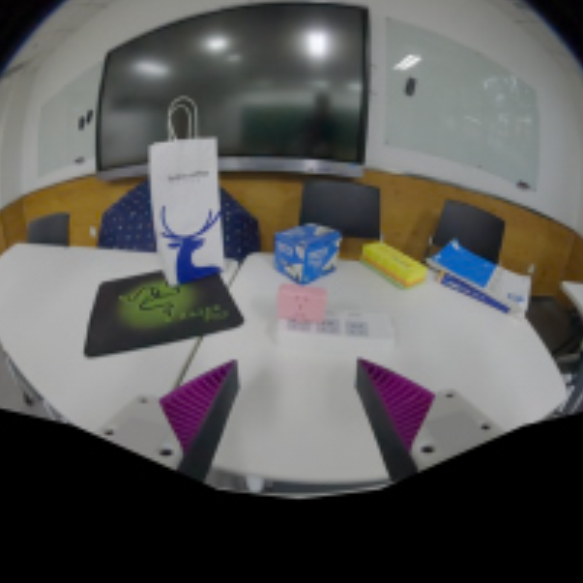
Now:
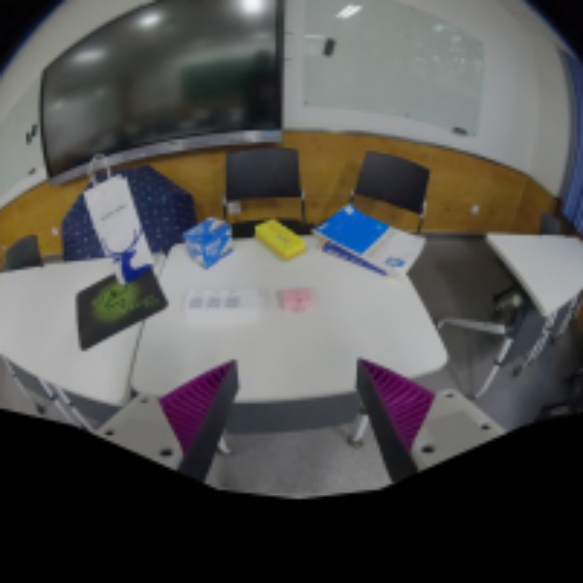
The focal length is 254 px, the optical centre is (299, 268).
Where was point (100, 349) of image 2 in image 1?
[118, 362]
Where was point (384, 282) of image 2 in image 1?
[506, 320]
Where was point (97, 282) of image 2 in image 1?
[133, 276]
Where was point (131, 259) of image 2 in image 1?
[195, 252]
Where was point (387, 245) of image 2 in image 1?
[500, 282]
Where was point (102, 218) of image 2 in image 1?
[170, 179]
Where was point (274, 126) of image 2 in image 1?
[355, 160]
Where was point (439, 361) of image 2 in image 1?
[563, 396]
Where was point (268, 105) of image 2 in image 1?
[351, 137]
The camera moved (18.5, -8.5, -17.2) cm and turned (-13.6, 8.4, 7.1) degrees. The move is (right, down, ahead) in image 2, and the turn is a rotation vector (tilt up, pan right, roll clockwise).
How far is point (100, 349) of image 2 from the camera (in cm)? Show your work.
Match in image 1: (118, 362)
Lens distortion: too large to triangulate
Estimated depth ≈ 44.5 cm
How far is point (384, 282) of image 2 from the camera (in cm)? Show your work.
Match in image 1: (506, 320)
Lens distortion: too large to triangulate
Estimated depth ≈ 66.9 cm
